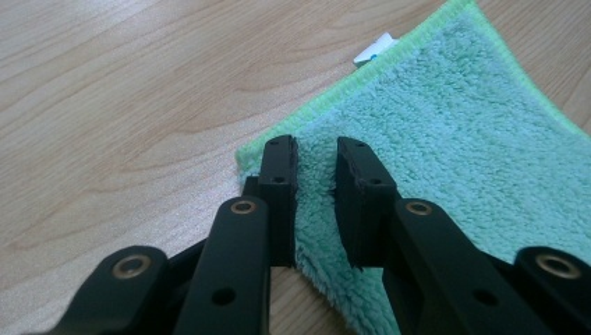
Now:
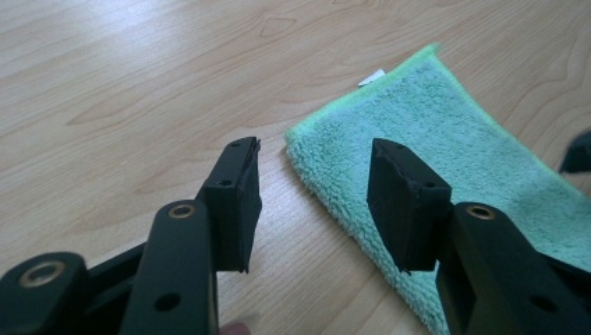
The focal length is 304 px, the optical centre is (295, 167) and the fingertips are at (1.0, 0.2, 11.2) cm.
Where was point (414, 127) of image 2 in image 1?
[436, 125]
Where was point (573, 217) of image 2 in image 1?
out of view
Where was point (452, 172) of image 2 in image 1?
[493, 194]
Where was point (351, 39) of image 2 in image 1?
out of view
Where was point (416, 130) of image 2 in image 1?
[438, 130]
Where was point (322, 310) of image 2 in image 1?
out of view
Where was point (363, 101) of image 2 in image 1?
[356, 93]
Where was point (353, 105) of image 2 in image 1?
[340, 102]
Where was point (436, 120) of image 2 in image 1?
[470, 112]
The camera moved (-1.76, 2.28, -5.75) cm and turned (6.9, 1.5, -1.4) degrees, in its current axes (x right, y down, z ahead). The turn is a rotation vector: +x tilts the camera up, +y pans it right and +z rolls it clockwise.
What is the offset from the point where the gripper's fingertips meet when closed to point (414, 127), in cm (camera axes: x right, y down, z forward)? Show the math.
Match in image 1: (436, 125)
Lens distortion: small
With the camera's turn undone = (436, 125) rotated by (-6.9, -1.5, 1.4) degrees = (426, 165)
Parallax in y = 165 - 127 = 38 px
Pixels from centre = 165 - 167 = -2 px
Depth = (focal length * move down - pixels from centre * move ahead) / parallax = (304 * 2.28 - (-2) * (-5.75)) / 38 = (693.12 - 11.5) / 38 = 681.62 / 38 = 17.9 cm
Right of the camera = (x - centre x) * depth / focal length = (414 - 295) * 17.9 / 304 = 7.0 cm
Down from the camera = (y - centre y) * depth / focal length = (127 - 167) * 17.9 / 304 = -2.4 cm
From the fingertips = (right, down, depth) - fingertips = (7.0, -2.4, 17.9) - (1.0, 0.2, 11.2) = (6.0, -2.6, 6.7) cm
Between the fingers? no
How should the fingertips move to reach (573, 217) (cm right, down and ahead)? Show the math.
Match in image 1: out of view, so can't triangulate
Depth ~ 16.5 cm
Right of the camera ~ 15.3 cm
Down from the camera ~ 2.7 cm
From the fingertips = (right, down, depth) - fingertips = (15.3, 2.7, 16.5) - (1.0, 0.2, 11.2) = (14.3, 2.5, 5.3) cm
Between the fingers? no
